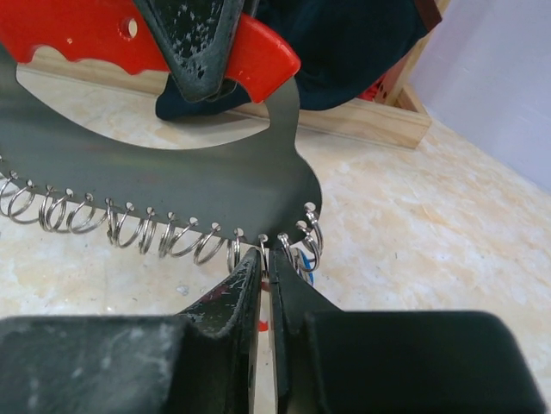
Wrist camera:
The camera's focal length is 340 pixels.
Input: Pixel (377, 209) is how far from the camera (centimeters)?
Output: 37.8 cm.
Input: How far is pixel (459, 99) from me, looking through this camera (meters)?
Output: 0.567 m.
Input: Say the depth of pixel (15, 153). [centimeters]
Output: 13.9 cm.
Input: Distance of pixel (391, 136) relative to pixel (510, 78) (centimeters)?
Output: 21.6 cm.
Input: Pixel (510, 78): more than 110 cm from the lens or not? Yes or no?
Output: No.
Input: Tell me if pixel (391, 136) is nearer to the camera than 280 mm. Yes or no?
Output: No.
